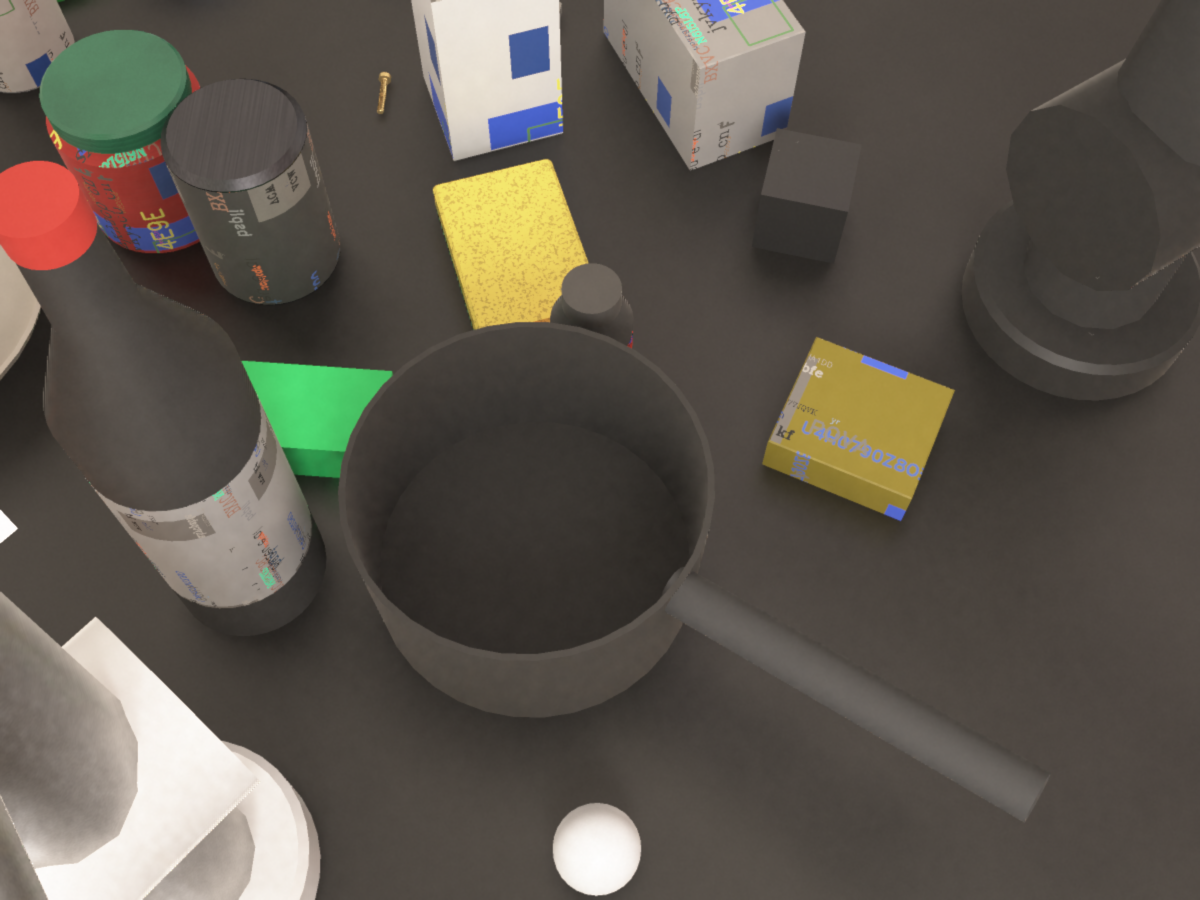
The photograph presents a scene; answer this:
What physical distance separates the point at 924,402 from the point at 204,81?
486mm

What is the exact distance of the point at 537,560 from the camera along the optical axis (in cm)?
67.7

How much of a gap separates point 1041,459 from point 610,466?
0.760ft

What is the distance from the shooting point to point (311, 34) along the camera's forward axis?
84.8cm

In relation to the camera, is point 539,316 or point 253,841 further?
point 539,316

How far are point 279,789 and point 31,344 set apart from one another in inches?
12.26

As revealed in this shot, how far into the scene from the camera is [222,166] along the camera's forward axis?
2.163 ft

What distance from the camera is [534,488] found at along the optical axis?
69.6 cm

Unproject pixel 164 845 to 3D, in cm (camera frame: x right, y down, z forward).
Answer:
(-14.7, 13.3, 44.6)

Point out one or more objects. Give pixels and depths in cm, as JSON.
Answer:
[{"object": "box", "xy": [858, 428], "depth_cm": 68.6}, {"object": "ball", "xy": [596, 849], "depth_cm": 57.7}]

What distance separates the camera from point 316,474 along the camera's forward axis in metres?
0.70

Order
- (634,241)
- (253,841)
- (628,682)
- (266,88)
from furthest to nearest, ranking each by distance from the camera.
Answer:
(634,241), (266,88), (628,682), (253,841)

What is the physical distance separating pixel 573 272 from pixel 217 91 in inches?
8.25

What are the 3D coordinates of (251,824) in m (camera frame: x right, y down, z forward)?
(-0.154, 0.166, 0.586)

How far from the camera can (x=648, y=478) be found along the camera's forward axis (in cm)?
69.9

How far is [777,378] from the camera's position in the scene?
732 mm

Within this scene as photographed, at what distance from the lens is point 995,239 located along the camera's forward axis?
0.73m

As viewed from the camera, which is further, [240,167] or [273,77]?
[273,77]
